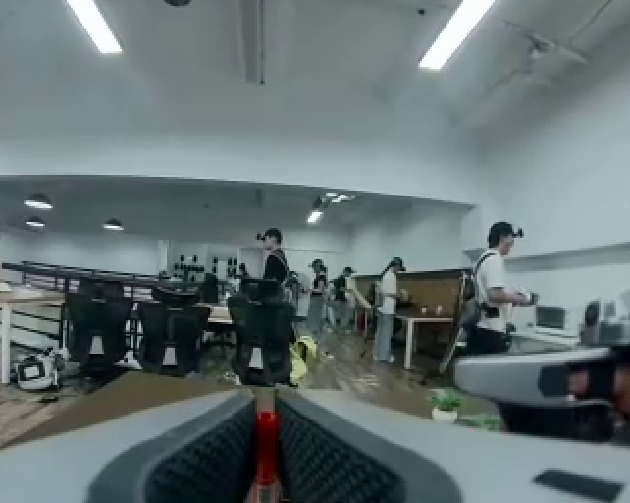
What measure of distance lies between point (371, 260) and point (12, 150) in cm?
578.0

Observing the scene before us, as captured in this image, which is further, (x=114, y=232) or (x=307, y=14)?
(x=114, y=232)

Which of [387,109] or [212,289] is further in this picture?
[212,289]

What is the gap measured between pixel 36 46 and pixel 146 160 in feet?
6.86

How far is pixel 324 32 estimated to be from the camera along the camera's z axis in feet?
8.12

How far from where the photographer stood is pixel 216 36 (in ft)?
8.27

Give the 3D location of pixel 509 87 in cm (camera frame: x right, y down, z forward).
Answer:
(214.7, -170.3, 273.4)

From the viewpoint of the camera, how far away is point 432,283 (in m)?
4.54

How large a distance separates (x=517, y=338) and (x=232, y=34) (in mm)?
4054

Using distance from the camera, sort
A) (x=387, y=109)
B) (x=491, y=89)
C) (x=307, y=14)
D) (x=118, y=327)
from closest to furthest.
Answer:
(x=118, y=327) → (x=307, y=14) → (x=491, y=89) → (x=387, y=109)

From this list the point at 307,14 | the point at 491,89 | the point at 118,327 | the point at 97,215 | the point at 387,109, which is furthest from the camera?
the point at 97,215

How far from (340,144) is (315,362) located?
2934 mm

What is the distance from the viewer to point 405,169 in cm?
333.1

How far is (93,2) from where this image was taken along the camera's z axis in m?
1.23

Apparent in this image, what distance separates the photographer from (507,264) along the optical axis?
10.460 feet

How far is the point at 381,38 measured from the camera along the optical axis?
252.5cm

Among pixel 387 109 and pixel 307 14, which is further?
pixel 387 109

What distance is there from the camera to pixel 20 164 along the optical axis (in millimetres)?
2550

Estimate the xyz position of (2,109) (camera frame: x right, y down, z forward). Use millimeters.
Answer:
(-4348, -2053, 2507)

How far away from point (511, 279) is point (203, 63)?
4.30 meters

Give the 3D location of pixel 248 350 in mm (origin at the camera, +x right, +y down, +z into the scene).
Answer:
(-484, 752, 2122)

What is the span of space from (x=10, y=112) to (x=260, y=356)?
4.67 m

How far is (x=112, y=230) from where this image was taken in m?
4.19
